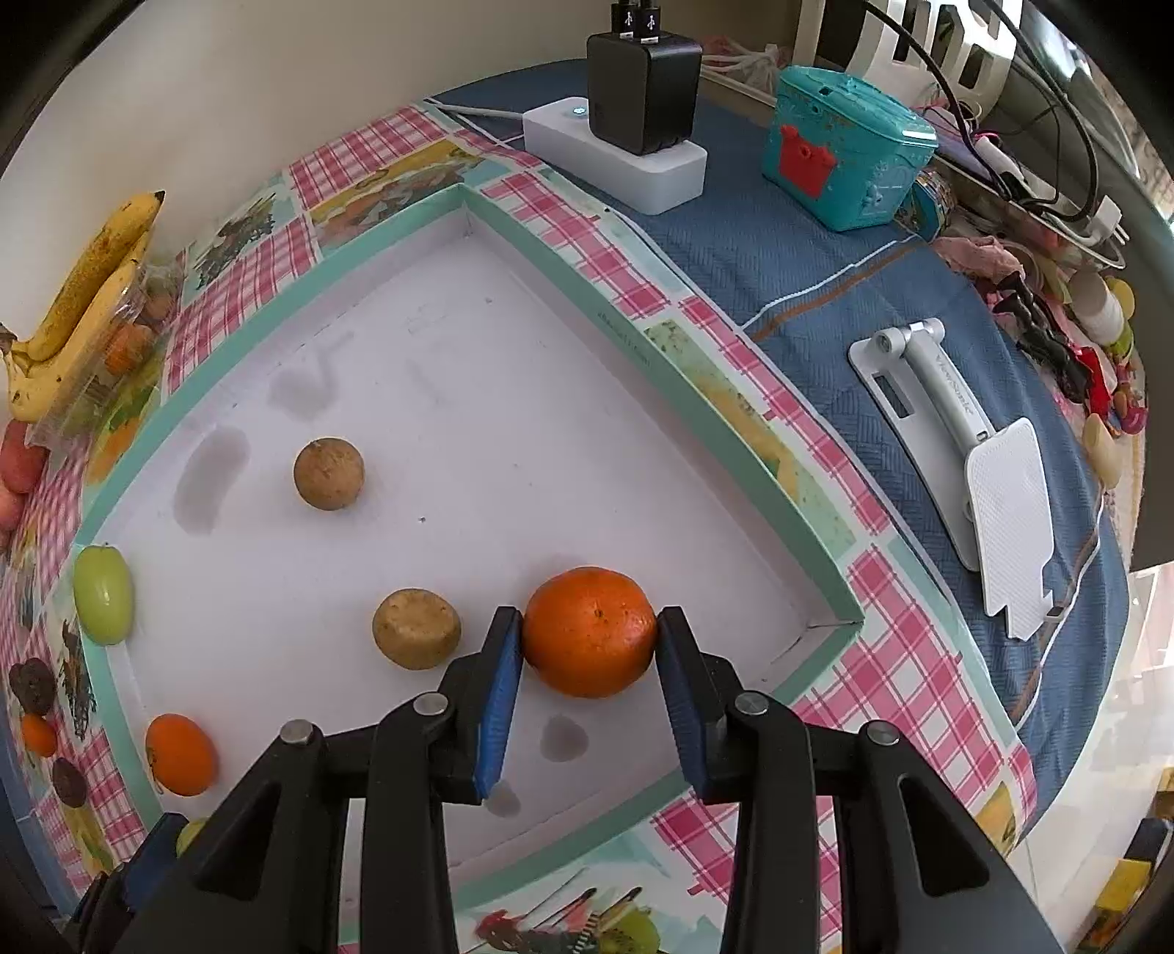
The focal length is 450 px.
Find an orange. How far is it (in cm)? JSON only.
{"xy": [588, 627], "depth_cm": 10.6}
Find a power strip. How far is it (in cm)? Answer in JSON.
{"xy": [662, 180], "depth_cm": 17.8}
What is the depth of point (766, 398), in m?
0.159
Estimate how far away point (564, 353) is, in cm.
16.1
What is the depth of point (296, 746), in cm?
6.0
